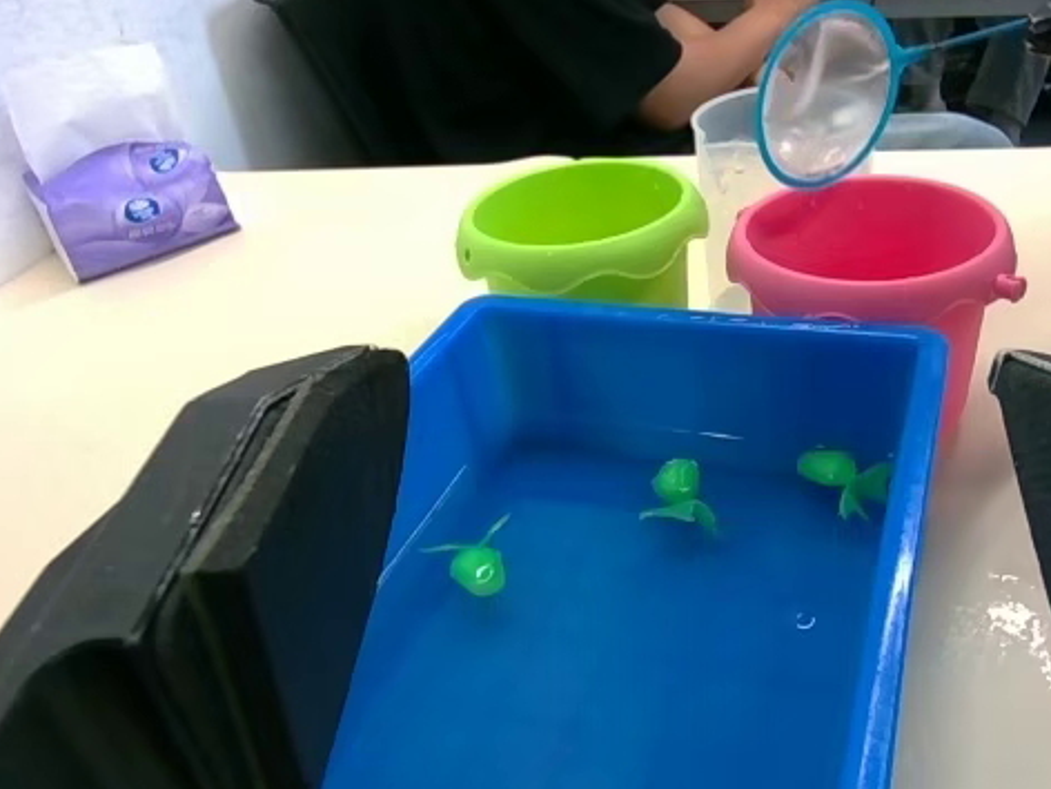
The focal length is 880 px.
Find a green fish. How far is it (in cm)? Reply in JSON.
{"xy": [820, 466], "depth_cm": 34.0}
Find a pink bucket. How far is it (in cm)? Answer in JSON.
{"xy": [873, 246], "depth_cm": 40.8}
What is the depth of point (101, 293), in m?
0.643
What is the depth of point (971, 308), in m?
0.336
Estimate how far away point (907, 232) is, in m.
0.399
